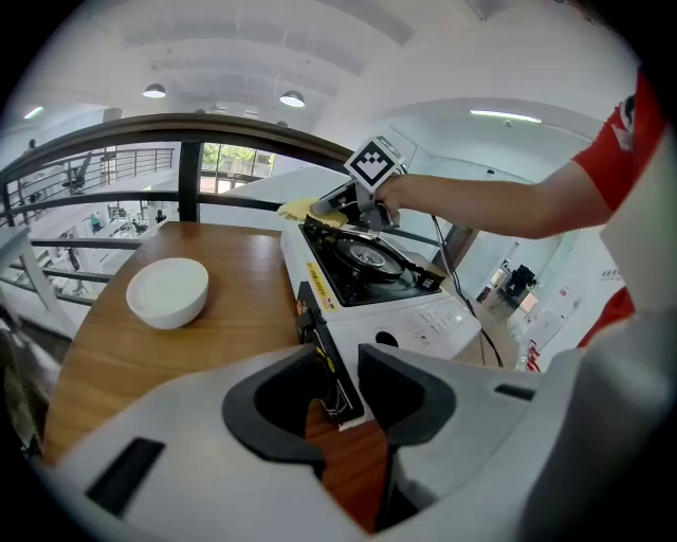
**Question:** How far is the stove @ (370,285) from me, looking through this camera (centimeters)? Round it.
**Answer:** 20 cm

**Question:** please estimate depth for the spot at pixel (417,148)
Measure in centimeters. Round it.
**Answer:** 308 cm

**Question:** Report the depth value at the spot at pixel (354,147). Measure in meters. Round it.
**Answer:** 2.97 m

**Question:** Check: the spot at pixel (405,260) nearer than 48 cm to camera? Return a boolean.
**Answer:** true

